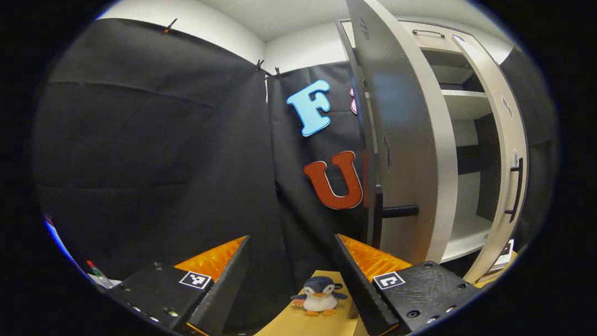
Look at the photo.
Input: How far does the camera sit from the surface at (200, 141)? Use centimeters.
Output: The surface at (200, 141) has a depth from the camera of 62.2 centimeters.
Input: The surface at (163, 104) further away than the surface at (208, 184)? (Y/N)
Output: N
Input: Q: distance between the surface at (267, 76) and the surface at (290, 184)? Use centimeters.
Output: distance from the surface at (267, 76) to the surface at (290, 184) is roughly 86.8 centimeters
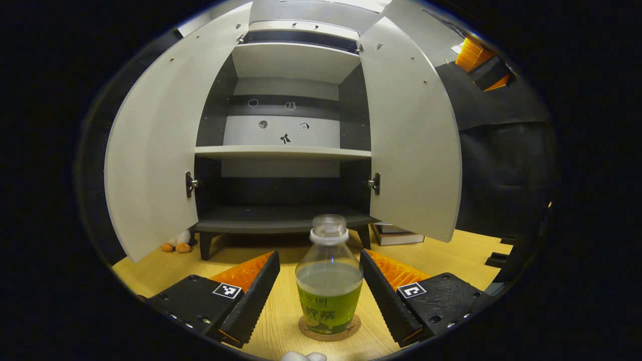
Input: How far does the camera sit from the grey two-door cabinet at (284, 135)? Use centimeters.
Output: The grey two-door cabinet at (284, 135) has a depth from the camera of 59.9 centimeters.
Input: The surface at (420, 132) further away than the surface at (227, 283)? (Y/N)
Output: Y
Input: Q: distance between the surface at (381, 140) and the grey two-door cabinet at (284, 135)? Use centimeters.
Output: distance from the surface at (381, 140) to the grey two-door cabinet at (284, 135) is roughly 38.7 centimeters
